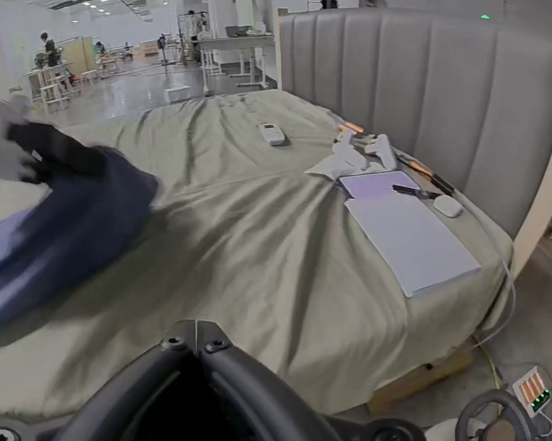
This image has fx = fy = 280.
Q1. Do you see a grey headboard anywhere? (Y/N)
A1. Y

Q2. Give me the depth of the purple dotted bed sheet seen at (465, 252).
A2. I'd need a view that shows the purple dotted bed sheet, and this one doesn't.

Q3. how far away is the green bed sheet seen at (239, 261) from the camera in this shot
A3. In camera coordinates, the green bed sheet seen at (239, 261) has a depth of 38.0 centimetres.

